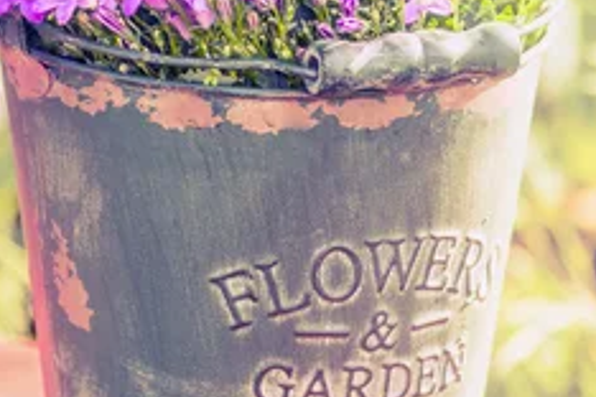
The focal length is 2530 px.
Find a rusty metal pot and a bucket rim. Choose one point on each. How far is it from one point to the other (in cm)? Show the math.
Rusty metal pot: at (263, 301), depth ≈ 74.2 cm
Bucket rim: at (187, 87), depth ≈ 72.9 cm
Offset across the image ≈ 6.6 cm
Depth offset = 74.2 − 72.9 = 1.3 cm
Distance = √(offset across the image² + depth offset²) = √(6.6² + 1.3²) = 6.7 cm
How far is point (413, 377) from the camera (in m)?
0.759
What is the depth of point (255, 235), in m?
0.738
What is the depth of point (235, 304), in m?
0.744
